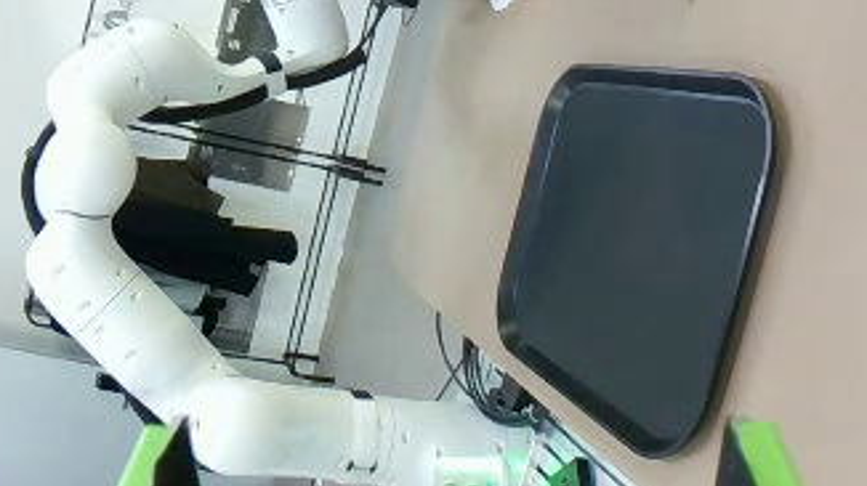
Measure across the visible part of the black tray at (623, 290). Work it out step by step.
True size ~ 26.2 cm
Edges: (593, 412), (675, 74)
Size in the image = sqrt((675 - 593)**2 + (412 - 74)**2) = 348 px
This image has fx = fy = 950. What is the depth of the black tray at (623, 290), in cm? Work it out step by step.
Distance from the camera = focal length * true size / size in the image = 950 * 26.2 / 348 = 71.5 cm
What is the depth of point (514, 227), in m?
0.880
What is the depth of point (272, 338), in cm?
475.5
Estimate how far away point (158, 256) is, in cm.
428.5
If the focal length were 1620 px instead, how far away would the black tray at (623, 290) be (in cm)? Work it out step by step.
Distance from the camera = focal length * true size / size in the image = 1620 * 26.2 / 348 = 122.0 cm
